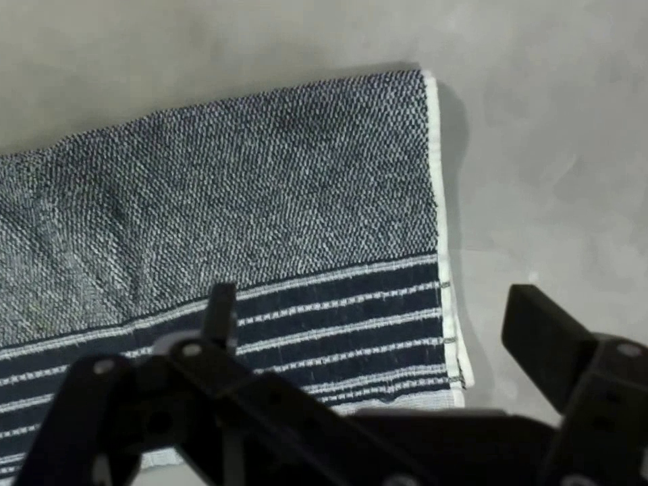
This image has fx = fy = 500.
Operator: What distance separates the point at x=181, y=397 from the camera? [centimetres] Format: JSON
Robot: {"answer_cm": 10.8}
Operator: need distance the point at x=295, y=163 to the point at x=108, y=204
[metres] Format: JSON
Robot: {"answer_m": 0.123}
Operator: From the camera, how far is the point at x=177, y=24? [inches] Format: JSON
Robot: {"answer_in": 11.9}
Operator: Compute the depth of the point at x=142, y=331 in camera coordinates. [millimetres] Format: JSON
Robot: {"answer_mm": 328}
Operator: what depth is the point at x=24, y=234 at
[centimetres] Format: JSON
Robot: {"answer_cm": 30.8}
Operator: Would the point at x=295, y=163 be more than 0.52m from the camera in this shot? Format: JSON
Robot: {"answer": false}
